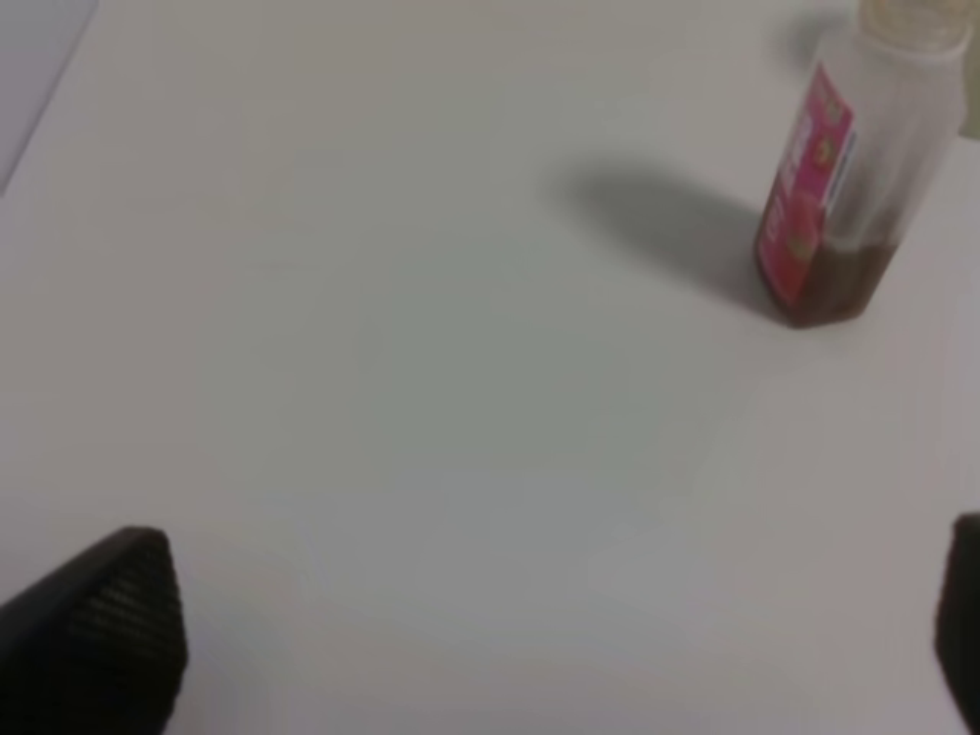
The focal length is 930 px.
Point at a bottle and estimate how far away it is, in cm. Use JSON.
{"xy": [835, 201], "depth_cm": 36.4}
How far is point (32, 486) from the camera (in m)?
0.35
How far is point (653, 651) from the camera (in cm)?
31.5
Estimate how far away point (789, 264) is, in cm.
39.8
